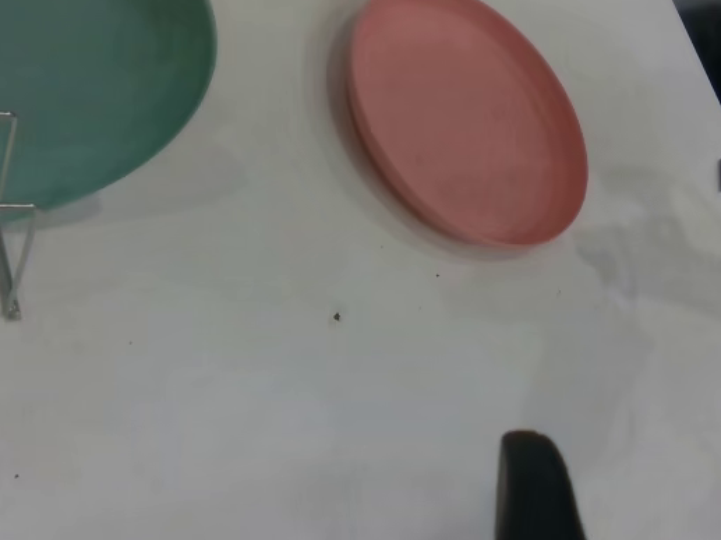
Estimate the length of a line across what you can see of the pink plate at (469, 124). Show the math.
True size ≈ 19.7 cm
Edges: (370, 1), (557, 235)
Size in the image = √((557 - 370)² + (235 - 1)²) = 300 px
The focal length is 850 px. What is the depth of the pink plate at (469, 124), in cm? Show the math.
Distance from the camera = focal length × true size / size in the image = 850 × 19.7 / 300 = 55.8 cm
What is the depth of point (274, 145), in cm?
48.9
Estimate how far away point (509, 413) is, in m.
0.510
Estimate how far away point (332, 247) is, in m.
0.484
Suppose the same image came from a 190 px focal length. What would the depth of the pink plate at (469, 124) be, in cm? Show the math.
Distance from the camera = focal length × true size / size in the image = 190 × 19.7 / 300 = 12.5 cm
